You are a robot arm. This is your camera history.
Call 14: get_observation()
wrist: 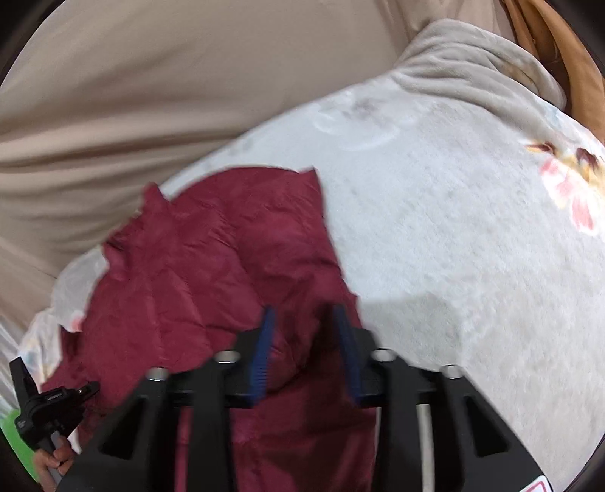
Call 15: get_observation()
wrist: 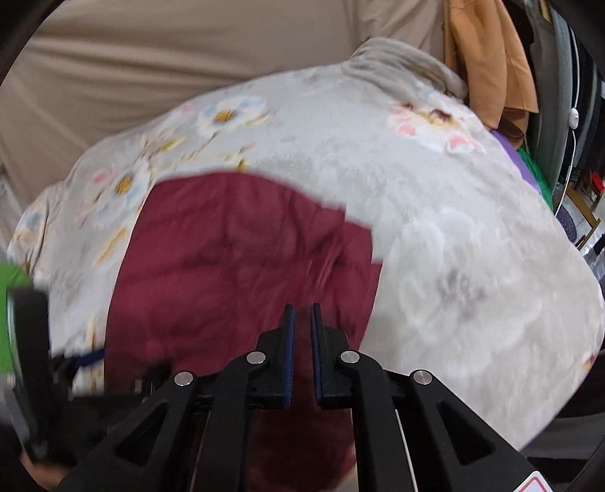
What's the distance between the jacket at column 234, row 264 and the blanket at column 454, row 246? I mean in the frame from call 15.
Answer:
Measured in 3D, the distance from the jacket at column 234, row 264 to the blanket at column 454, row 246 is 0.25 m.
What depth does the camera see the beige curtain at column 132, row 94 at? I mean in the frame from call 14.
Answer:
The range from the camera to the beige curtain at column 132, row 94 is 0.20 m.
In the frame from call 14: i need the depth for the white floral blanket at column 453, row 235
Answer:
The distance from the camera to the white floral blanket at column 453, row 235 is 0.13 m.
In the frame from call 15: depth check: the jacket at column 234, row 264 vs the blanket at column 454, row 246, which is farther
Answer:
Of the jacket at column 234, row 264 and the blanket at column 454, row 246, the one farther from the camera is the blanket.
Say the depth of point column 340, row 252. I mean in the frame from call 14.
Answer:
The distance from the camera to point column 340, row 252 is 0.16 m.
